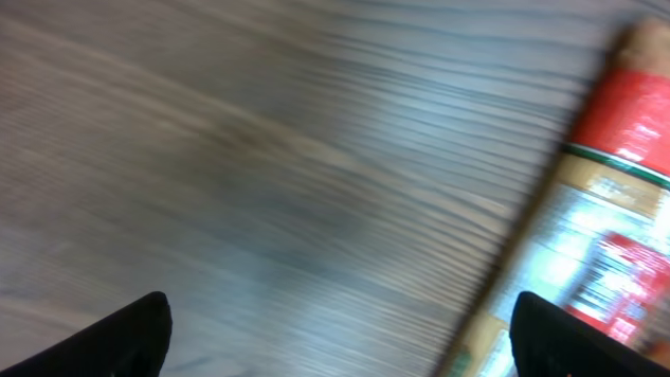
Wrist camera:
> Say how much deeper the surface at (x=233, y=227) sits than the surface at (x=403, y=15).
0.028 m
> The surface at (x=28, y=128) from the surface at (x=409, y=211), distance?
0.223 m
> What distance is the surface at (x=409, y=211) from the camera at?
0.201 m
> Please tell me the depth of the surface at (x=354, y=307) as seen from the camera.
0.216 m
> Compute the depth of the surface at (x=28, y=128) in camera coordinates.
0.194 m
